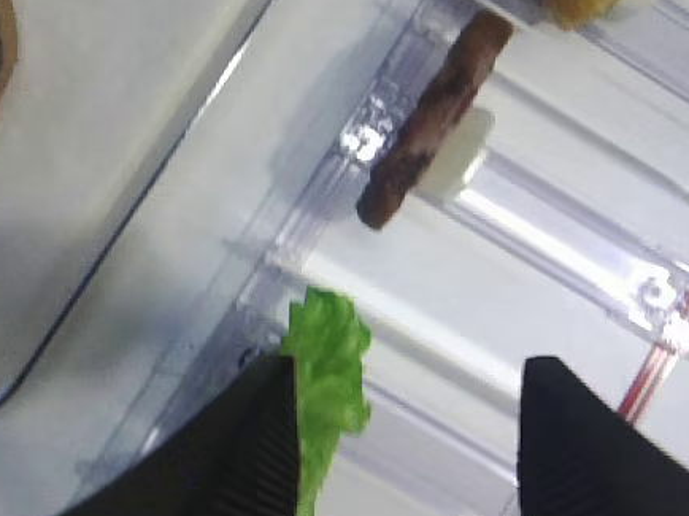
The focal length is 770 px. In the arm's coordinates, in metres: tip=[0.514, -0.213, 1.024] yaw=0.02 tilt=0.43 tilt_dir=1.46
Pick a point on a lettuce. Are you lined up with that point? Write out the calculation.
Lettuce: at (326, 340)
Going straight down, the gripper lands at: (379, 318)
Offset right in the picture ≈ -0.020 m
Offset up in the picture ≈ -0.003 m
Picture right, in the arm's axes = (cos(yaw), sin(yaw)) = (cos(0.02), sin(0.02)) = (1.000, 0.020)
Picture up, in the arm's axes = (-sin(yaw), cos(yaw)) = (-0.020, 1.000)
Move = offset right × picture right + offset up × picture up = -0.020 × (1.000, 0.020) + (-0.003) × (-0.020, 1.000) = (-0.020, -0.003) m
Target = tip + move = (0.514, -0.213) + (-0.020, -0.003) = (0.494, -0.216) m
Length of the move = √((-0.020)² + (-0.003)²) = 0.02022 m
Lined up (within 0.02 m)? 0.02022 ≥ 0.02, so no
